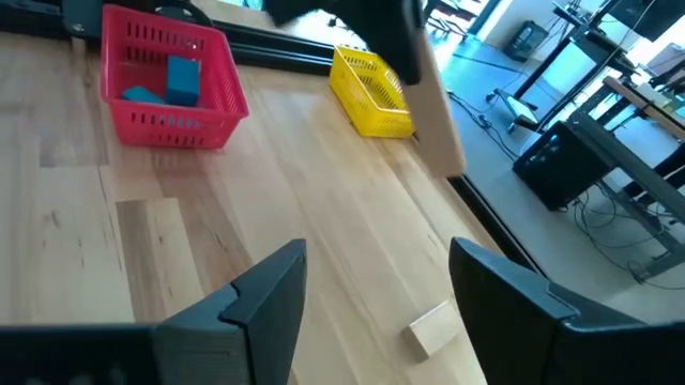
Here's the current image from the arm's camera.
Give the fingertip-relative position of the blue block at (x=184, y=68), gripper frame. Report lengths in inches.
7.3 left, 2.0 up and 11.5 forward

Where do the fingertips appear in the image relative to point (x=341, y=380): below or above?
Above

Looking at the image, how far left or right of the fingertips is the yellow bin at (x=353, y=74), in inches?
0.2 left

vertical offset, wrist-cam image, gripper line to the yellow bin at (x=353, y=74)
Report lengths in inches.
1.6 up

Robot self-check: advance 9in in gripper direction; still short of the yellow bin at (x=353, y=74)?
Yes

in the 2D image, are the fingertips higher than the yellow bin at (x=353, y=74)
No

